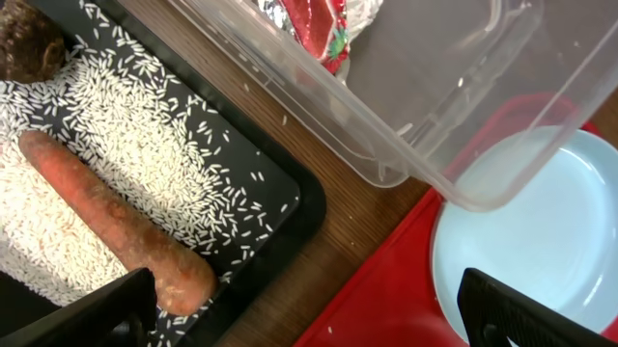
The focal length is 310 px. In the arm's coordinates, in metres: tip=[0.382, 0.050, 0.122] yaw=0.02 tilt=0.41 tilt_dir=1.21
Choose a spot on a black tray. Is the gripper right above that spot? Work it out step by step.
Black tray: pixel (304, 207)
Going straight down, the gripper lands at: (278, 208)
Offset right in the picture: about 0.018 m
Offset up in the picture: about 0.001 m
Picture right, in the arm's axes = (cos(yaw), sin(yaw)) = (cos(0.02), sin(0.02)) = (1.000, 0.020)
Picture up, in the arm's axes = (-sin(yaw), cos(yaw)) = (-0.020, 1.000)
Move = offset right * picture right + offset up * picture up = 0.018 * (1.000, 0.020) + 0.001 * (-0.020, 1.000) = (0.018, 0.001) m
Goal = tip + move = (0.382, 0.050) + (0.018, 0.001) = (0.400, 0.051) m
Distance to move = sqrt(0.018^2 + 0.001^2) = 0.018 m
Lined up (within 0.02 m)? 0.018 < 0.02, so yes
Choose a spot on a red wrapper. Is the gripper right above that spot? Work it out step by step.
Red wrapper: pixel (323, 24)
Going straight down, the gripper lands at: (278, 208)
Offset right in the picture: about 0.022 m
Offset up in the picture: about 0.113 m
Picture right, in the arm's axes = (cos(yaw), sin(yaw)) = (cos(0.02), sin(0.02)) = (1.000, 0.020)
Picture up, in the arm's axes = (-sin(yaw), cos(yaw)) = (-0.020, 1.000)
Move = offset right * picture right + offset up * picture up = 0.022 * (1.000, 0.020) + 0.113 * (-0.020, 1.000) = (0.020, 0.113) m
Goal = tip + move = (0.382, 0.050) + (0.020, 0.113) = (0.402, 0.163) m
Distance to move = sqrt(0.020^2 + 0.113^2) = 0.115 m
Lined up (within 0.02 m)? 0.115 >= 0.02, so no
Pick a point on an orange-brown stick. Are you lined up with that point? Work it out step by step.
Orange-brown stick: pixel (116, 226)
Going straight down, the gripper lands at: (278, 208)
Offset right in the picture: about -0.098 m
Offset up in the picture: about -0.005 m
Picture right, in the arm's axes = (cos(yaw), sin(yaw)) = (cos(0.02), sin(0.02)) = (1.000, 0.020)
Picture up, in the arm's axes = (-sin(yaw), cos(yaw)) = (-0.020, 1.000)
Move = offset right * picture right + offset up * picture up = -0.098 * (1.000, 0.020) + (-0.005) * (-0.020, 1.000) = (-0.098, -0.007) m
Goal = tip + move = (0.382, 0.050) + (-0.098, -0.007) = (0.284, 0.043) m
Distance to move = sqrt((-0.098)^2 + (-0.007)^2) = 0.098 m
Lined up (within 0.02 m)? 0.098 >= 0.02, so no
